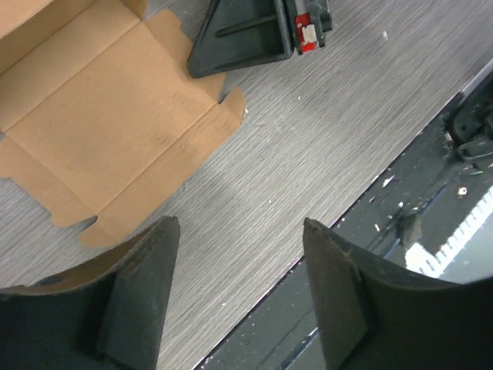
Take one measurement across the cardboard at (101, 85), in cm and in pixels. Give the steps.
Physical size ≈ 16.3 cm
Edges: (10, 177), (173, 14)
Size in the image = √((173 − 10)² + (177 − 14)²) = 231 px
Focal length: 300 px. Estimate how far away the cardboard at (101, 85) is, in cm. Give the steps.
Distance from the camera = focal length × physical size ÷ size in the image = 300 × 16.3 ÷ 231 = 21.2 cm
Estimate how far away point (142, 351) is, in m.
0.096
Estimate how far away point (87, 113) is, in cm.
21.2
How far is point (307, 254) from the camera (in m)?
0.139
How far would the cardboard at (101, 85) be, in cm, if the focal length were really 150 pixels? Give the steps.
Distance from the camera = focal length × physical size ÷ size in the image = 150 × 16.3 ÷ 231 = 10.6 cm
